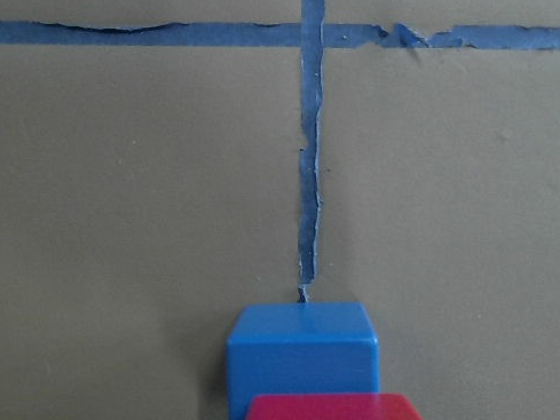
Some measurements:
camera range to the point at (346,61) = 220 mm
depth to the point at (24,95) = 227 mm
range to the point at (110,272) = 229 mm
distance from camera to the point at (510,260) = 221 mm
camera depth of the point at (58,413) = 234 mm
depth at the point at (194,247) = 227 mm
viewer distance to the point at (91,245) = 229 mm
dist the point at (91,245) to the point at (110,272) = 14 mm
